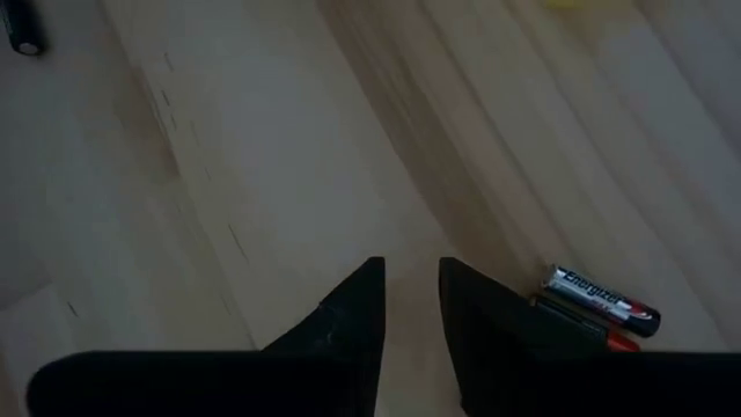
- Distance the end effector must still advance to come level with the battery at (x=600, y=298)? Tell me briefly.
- About 4.6 cm along the axis.
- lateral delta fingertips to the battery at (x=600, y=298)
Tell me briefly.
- My estimate is 9.0 cm to the right.
